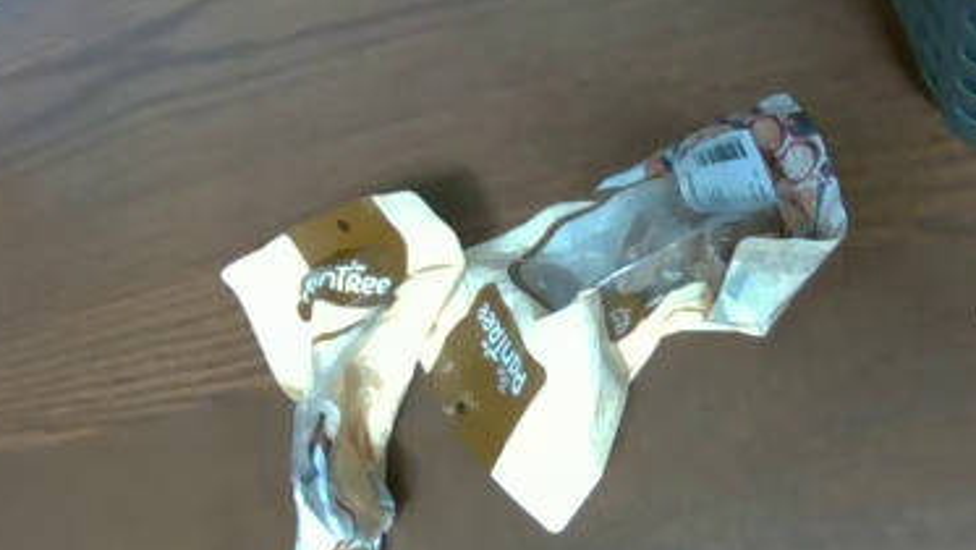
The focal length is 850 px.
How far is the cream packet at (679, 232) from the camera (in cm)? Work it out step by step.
Actual span ≈ 22.0 cm
Edge pixels: (465, 436), (805, 113)
Apparent span = sqrt((805 - 465)^2 + (436 - 113)^2) = 469 px
Distance = focal length * actual span / apparent span = 850 * 22.0 / 469 = 39.9 cm
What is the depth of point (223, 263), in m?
0.506
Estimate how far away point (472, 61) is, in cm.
48.0
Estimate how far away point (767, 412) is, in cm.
38.7
